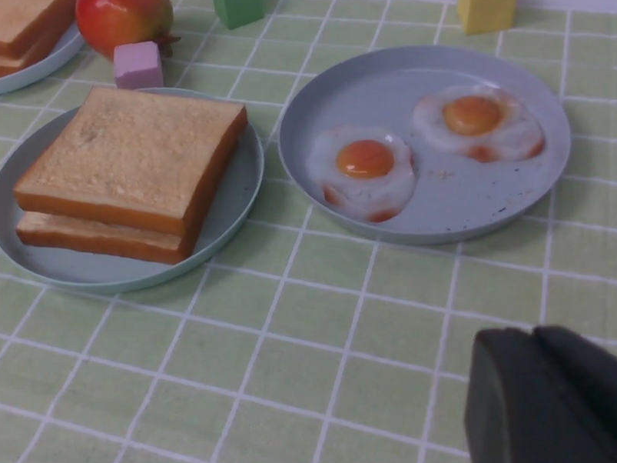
- Can I get the width of the eggs at (364, 166)?
- 7.1 cm
- If I drew a straight line from the eggs at (364, 166) to the egg plate at (545, 170), how long would it be?
- 11.3 cm
